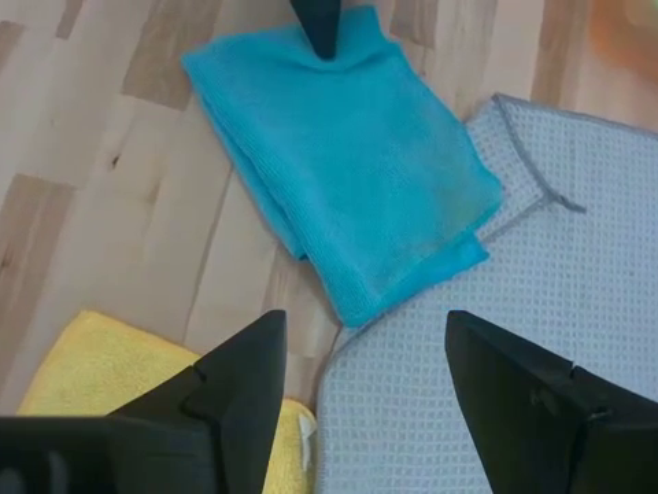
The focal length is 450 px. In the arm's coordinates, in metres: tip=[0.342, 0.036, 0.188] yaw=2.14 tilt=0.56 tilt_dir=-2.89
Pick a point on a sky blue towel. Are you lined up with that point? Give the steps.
Sky blue towel: pixel (373, 187)
Spot straight below the gripper: (284, 326)
Gap right in the image ≈ 0.063 m
Gap up in the image ≈ 0.100 m
Image right, in the arm's axes = (cos(yaw), sin(yaw)) = (cos(2.14), sin(2.14)) = (-0.539, 0.842)
Image up, in the arm's axes = (-sin(yaw), cos(yaw)) = (-0.842, -0.539)
Move = gap right · image right + gap up · image up = 0.063 · (-0.539, 0.842) + 0.100 · (-0.842, -0.539) = (-0.118, -0.001) m
Target = tip + move = (0.342, 0.036) + (-0.118, -0.001) = (0.224, 0.035) m
Length of the move = √((-0.118)² + (-0.001)²) = 0.118 m
Lined up (within 0.02 m)? 0.118 ≥ 0.02, so no
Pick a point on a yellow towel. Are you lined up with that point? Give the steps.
Yellow towel: pixel (108, 361)
Spot straight below the gripper: (284, 326)
Gap right in the image ≈ -0.110 m
Gap up in the image ≈ -0.022 m
Image right, in the arm's axes = (cos(yaw), sin(yaw)) = (cos(2.14), sin(2.14)) = (-0.539, 0.842)
Image up, in the arm's axes = (-sin(yaw), cos(yaw)) = (-0.842, -0.539)
Move = gap right · image right + gap up · image up = -0.110 · (-0.539, 0.842) + (-0.022) · (-0.842, -0.539) = (0.078, -0.081) m
Target = tip + move = (0.342, 0.036) + (0.078, -0.081) = (0.420, -0.045) m
Length of the move = √(0.078² + (-0.081)²) = 0.112 m
Lined up (within 0.02 m)? 0.112 ≥ 0.02, so no
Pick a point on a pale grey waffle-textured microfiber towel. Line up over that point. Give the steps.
Pale grey waffle-textured microfiber towel: pixel (623, 281)
Spot straight below the gripper: (284, 326)
Gap right in the image ≈ 0.275 m
Gap up in the image ≈ 0.035 m
Image right, in the arm's axes = (cos(yaw), sin(yaw)) = (cos(2.14), sin(2.14)) = (-0.539, 0.842)
Image up, in the arm's axes = (-sin(yaw), cos(yaw)) = (-0.842, -0.539)
Move = gap right · image right + gap up · image up = 0.275 · (-0.539, 0.842) + 0.035 · (-0.842, -0.539) = (-0.178, 0.213) m
Target = tip + move = (0.342, 0.036) + (-0.178, 0.213) = (0.164, 0.249) m
Length of the move = √((-0.178)² + 0.213²) = 0.278 m
Lined up before moving (within 0.02 m)? 0.278 ≥ 0.02, so no
